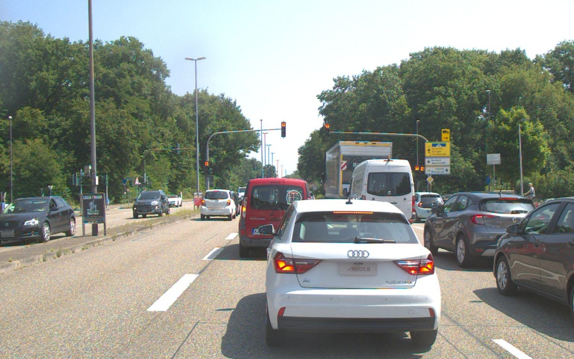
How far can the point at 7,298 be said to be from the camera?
8.65 metres

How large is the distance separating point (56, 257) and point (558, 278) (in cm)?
1027

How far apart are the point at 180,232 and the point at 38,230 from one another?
4.71 meters

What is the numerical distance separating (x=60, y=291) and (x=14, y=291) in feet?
2.22

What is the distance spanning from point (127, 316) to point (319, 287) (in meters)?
2.92

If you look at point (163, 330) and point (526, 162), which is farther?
point (526, 162)

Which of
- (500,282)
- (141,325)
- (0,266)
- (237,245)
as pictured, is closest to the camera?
(141,325)

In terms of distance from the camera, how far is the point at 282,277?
5.80 metres

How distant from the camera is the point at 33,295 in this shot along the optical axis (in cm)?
896

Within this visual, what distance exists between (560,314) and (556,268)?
1.86ft

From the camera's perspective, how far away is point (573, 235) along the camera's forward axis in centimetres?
748

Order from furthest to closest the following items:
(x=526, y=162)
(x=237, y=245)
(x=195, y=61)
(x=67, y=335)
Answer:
(x=526, y=162)
(x=195, y=61)
(x=237, y=245)
(x=67, y=335)

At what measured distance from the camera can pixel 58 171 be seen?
250 feet

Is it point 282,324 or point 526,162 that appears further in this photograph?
point 526,162

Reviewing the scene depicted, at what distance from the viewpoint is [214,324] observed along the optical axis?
7.05 metres

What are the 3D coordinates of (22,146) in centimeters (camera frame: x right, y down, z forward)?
(-3146, -371, 7428)

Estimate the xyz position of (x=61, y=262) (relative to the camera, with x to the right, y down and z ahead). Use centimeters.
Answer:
(-466, 163, 1287)

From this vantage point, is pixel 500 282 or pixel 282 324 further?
pixel 500 282

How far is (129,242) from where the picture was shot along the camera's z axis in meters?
18.1

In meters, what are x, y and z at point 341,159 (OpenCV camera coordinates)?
(2.61, -0.93, 29.85)

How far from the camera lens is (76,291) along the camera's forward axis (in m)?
9.26

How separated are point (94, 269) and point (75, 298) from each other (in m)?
3.26

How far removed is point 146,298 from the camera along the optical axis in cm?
872
